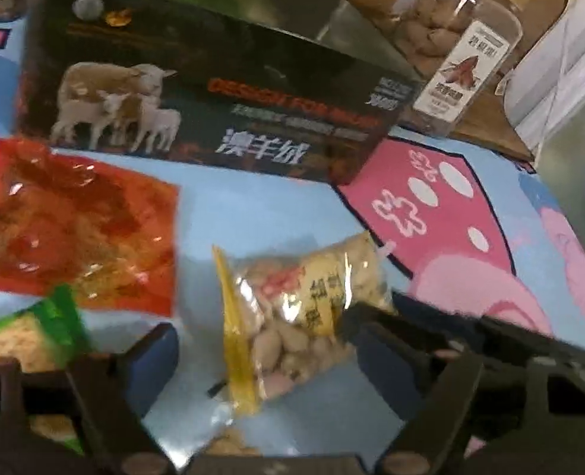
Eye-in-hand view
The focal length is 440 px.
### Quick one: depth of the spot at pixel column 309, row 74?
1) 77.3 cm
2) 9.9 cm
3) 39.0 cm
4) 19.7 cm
4

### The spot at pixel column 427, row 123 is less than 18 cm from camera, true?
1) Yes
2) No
2

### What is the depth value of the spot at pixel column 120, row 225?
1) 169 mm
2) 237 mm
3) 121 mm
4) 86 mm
1

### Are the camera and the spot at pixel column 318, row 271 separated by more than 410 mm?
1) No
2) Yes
1

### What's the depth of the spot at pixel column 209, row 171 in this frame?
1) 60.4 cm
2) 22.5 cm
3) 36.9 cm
2

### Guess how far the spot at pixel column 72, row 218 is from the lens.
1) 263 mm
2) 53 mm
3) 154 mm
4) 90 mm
3

